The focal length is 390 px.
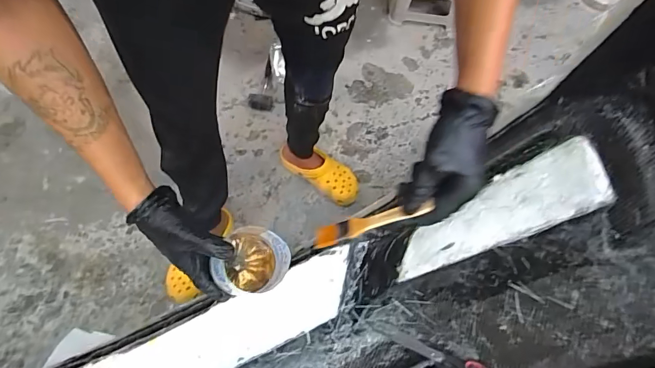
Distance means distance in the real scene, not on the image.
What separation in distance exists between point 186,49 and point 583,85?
0.60 meters

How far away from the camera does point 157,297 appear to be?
975mm

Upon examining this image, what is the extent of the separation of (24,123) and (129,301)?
66.8 cm

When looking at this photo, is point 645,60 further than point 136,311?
No

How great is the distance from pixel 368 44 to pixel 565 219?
1013 millimetres

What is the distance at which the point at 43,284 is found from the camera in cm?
97.8

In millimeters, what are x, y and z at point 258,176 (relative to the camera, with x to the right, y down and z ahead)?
(-206, -23, 1146)

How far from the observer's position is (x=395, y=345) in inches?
28.42

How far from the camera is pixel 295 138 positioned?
40.58 inches

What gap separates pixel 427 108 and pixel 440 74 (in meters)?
0.16

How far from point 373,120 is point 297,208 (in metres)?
0.39

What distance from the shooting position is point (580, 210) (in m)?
0.56

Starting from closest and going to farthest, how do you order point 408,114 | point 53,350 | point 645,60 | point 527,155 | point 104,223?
point 645,60, point 527,155, point 53,350, point 104,223, point 408,114

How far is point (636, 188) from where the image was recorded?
559 mm

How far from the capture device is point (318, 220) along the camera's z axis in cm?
109.1

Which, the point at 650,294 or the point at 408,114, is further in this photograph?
the point at 408,114

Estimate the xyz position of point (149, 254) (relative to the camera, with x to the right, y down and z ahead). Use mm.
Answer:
(-469, 187, 1017)

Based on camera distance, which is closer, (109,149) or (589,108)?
(109,149)

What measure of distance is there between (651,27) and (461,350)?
0.56 metres

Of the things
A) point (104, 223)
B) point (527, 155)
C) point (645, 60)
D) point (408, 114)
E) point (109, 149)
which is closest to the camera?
point (109, 149)

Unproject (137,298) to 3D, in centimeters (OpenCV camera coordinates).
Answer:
(-48.1, 29.1, 97.3)

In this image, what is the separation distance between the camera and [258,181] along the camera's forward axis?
3.720 feet

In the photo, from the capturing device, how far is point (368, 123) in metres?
1.25
